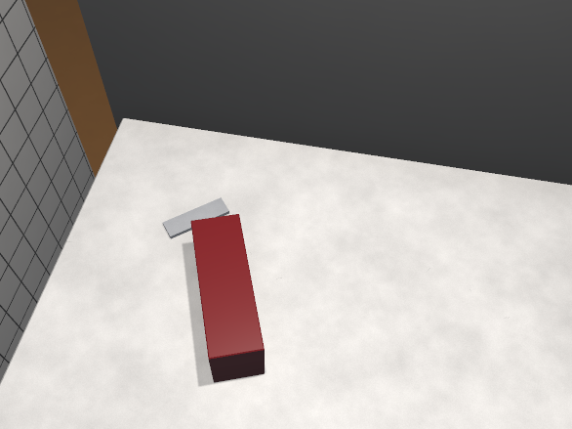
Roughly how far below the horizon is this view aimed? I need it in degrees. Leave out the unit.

55

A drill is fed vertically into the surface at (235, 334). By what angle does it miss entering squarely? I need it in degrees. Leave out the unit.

0

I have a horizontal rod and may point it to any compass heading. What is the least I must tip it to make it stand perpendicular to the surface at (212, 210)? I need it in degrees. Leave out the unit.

90

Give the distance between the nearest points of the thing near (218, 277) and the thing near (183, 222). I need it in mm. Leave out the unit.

26

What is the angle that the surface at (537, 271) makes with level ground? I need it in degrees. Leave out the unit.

0

